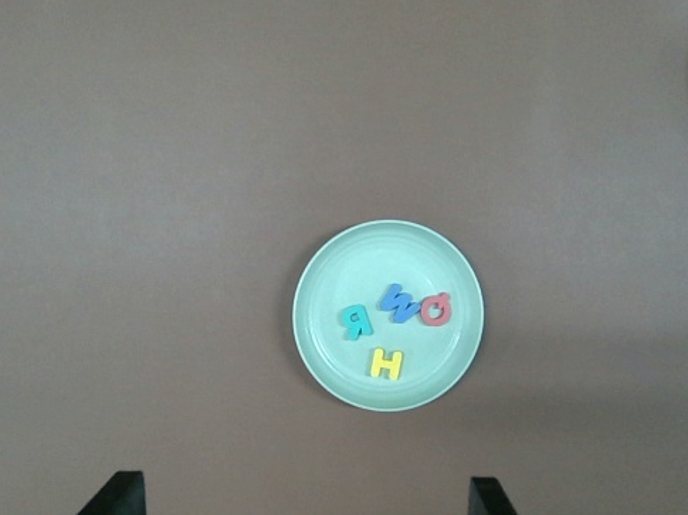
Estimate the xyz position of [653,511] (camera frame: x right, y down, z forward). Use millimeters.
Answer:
(356, 292, 608)

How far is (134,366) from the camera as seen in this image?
22.91 inches

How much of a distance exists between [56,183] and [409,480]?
49.6 cm

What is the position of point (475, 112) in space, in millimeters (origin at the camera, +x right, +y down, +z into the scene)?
(142, -155, 603)

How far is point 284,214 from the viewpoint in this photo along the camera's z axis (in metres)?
0.592

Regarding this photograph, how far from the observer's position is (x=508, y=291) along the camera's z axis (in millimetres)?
602

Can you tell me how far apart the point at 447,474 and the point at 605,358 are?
0.219 metres

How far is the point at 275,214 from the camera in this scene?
1.939 feet

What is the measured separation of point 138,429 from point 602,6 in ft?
2.230

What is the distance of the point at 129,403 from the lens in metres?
0.581

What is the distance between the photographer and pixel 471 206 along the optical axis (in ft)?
1.973

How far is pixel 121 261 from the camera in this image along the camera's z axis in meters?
0.582

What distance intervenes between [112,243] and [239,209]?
0.138m

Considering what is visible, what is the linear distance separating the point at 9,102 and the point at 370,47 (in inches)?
15.03

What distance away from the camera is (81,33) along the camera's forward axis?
583 mm

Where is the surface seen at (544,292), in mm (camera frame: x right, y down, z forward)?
(221, 40, 604)

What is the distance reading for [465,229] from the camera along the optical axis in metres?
0.601

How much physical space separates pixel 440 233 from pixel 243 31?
0.975 ft

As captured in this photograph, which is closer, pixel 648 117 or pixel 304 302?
pixel 304 302
